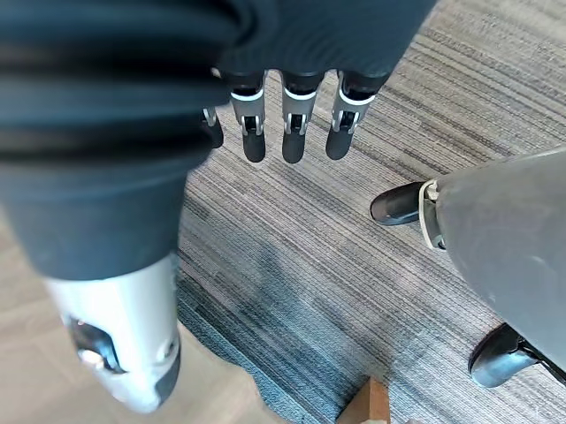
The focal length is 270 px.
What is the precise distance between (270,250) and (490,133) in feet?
1.56

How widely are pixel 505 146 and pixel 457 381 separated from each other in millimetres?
455

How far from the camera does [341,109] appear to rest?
0.438 feet

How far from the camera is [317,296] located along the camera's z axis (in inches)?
22.49

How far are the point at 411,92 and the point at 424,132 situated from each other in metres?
0.08

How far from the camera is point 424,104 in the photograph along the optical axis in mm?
512

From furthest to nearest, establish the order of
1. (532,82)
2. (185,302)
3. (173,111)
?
1. (185,302)
2. (532,82)
3. (173,111)

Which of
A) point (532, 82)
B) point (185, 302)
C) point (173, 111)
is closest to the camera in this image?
point (173, 111)

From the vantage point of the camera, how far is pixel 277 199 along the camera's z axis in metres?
0.60

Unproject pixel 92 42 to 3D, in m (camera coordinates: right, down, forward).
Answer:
(-0.029, -0.029, 0.042)

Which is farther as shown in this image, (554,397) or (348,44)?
(554,397)

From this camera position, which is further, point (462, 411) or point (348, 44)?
point (462, 411)

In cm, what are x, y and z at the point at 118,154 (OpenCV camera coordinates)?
(-3.0, -1.3, 5.2)

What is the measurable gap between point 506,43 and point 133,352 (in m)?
0.71

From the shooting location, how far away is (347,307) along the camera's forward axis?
55.9 centimetres

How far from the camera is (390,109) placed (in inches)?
20.81

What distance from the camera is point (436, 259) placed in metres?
0.52

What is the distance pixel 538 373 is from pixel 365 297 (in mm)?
334

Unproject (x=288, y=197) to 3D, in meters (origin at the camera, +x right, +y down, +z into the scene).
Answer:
(0.029, -0.056, 0.590)

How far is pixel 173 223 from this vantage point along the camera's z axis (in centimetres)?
7.1

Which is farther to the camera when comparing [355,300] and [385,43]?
[355,300]

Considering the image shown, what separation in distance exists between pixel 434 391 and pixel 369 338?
0.16 m

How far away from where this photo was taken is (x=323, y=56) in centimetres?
7.0
